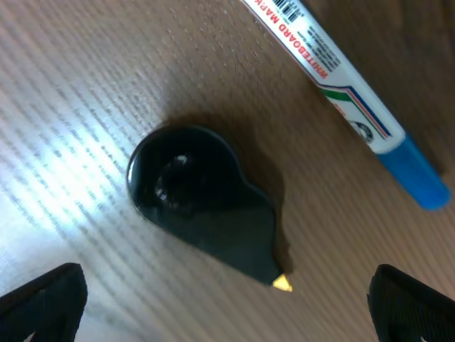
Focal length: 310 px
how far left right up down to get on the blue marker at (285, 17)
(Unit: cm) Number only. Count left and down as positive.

[-2.3, -7.3]

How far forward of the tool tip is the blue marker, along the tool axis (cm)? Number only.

5.7

